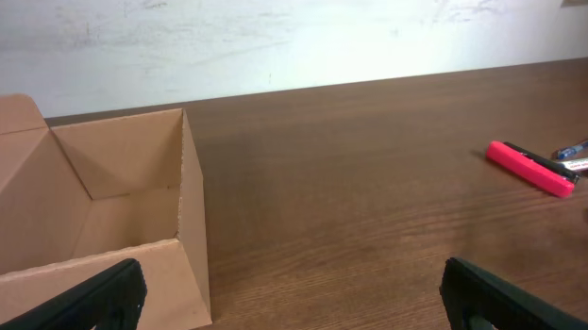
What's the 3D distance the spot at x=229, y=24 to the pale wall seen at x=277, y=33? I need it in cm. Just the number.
8.6
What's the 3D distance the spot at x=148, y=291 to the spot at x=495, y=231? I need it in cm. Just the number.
33.0
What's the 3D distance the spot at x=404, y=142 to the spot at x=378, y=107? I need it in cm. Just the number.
11.9
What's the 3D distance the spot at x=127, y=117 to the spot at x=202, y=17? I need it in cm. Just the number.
28.4
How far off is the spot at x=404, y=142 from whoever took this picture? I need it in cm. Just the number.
46.4
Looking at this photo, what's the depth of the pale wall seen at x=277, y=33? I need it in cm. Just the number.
56.4
